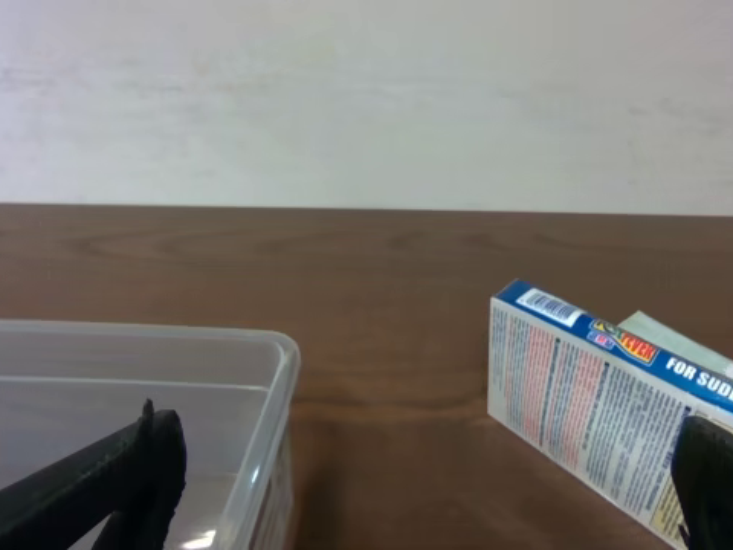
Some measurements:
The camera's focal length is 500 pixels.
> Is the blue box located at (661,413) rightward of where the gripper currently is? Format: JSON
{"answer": true}
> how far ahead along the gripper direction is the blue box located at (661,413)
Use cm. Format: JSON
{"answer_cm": 10.6}
